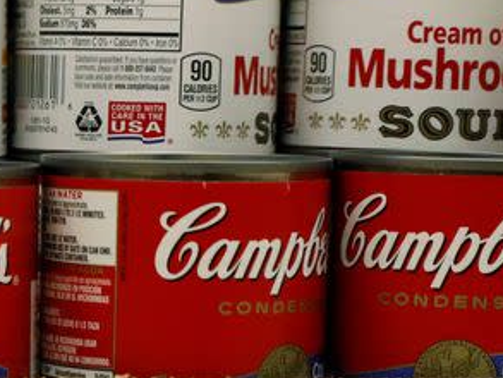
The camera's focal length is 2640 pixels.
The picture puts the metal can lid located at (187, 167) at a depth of 0.63m.
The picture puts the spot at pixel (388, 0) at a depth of 0.67m.
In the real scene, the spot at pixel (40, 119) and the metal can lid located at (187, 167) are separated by 0.06m, point to point.
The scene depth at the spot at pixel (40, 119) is 0.68m.
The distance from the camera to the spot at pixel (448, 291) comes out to 0.64m.
